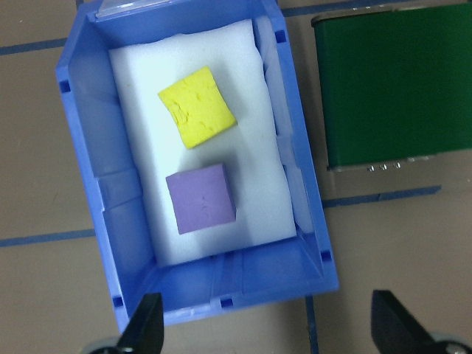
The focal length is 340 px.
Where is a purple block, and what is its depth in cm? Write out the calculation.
Location: (200, 198)
Opposite edges: (194, 170), (208, 227)
Span in the image = sqrt((208 - 194)^2 + (227 - 170)^2) = 59 px
True span: about 5.9 cm
Depth = focal length * true span / span in the image = 340 * 5.9 / 59 = 34.0 cm
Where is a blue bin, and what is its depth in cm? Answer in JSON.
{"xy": [88, 147], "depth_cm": 29.7}
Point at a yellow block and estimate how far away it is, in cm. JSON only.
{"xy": [197, 107], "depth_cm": 33.7}
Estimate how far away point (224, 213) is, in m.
0.34
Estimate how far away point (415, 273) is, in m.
0.44
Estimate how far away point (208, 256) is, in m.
0.41
